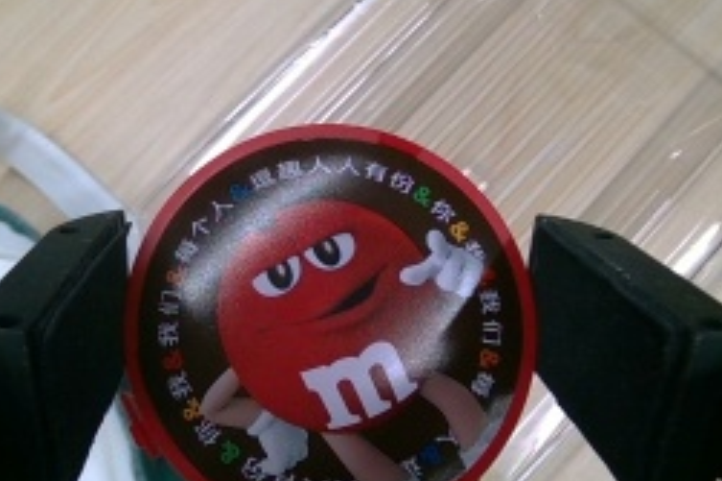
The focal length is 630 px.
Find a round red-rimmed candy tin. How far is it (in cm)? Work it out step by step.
Location: (332, 298)
Edge pixels: (128, 331), (533, 331)
Apparent span = 533 - 128 = 405 px
Actual span ≈ 6.4 cm
Distance from the camera = focal length · actual span / apparent span = 630 · 6.4 / 405 = 10.0 cm
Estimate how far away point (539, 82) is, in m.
0.309
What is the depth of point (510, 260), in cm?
9.8
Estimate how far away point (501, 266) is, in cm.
9.8
